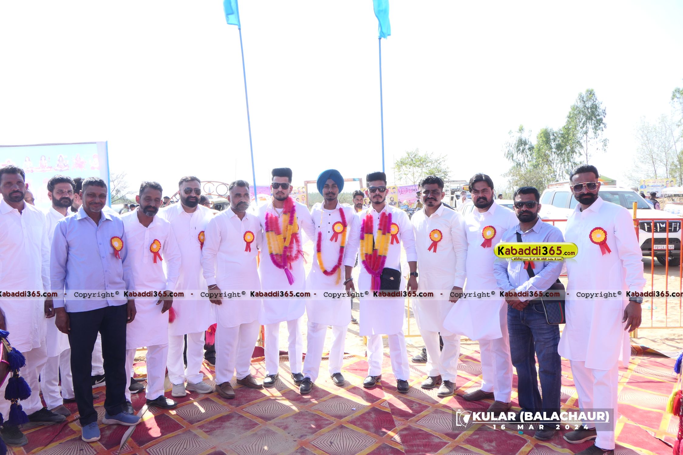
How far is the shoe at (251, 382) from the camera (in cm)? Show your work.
Opposite edges: (237, 379), (262, 387)
Actual size across the view ≈ 22.9 cm
Size in the image = sqrt((262 - 237)^2 + (387 - 379)^2) = 26 px
Focal length ≈ 530 px
Depth = focal length * actual size / size in the image = 530 * 22.9 / 26 = 466.8 cm
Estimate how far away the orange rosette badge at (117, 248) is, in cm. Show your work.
Opposite edges: (112, 236), (120, 258)
Actual size across the view ≈ 15.7 cm
Size in the image = sqrt((120 - 112)^2 + (258 - 236)^2) = 23 px
Depth = focal length * actual size / size in the image = 530 * 15.7 / 23 = 361.8 cm
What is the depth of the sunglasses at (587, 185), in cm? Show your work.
Opposite edges: (571, 188), (598, 185)
Actual size across the view ≈ 16.3 cm
Size in the image = sqrt((598 - 571)^2 + (188 - 185)^2) = 27 px
Depth = focal length * actual size / size in the image = 530 * 16.3 / 27 = 320.0 cm
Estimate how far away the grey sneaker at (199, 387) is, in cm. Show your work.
Opposite edges: (186, 384), (213, 389)
Actual size across the view ≈ 23.8 cm
Size in the image = sqrt((213 - 186)^2 + (389 - 384)^2) = 27 px
Depth = focal length * actual size / size in the image = 530 * 23.8 / 27 = 467.2 cm
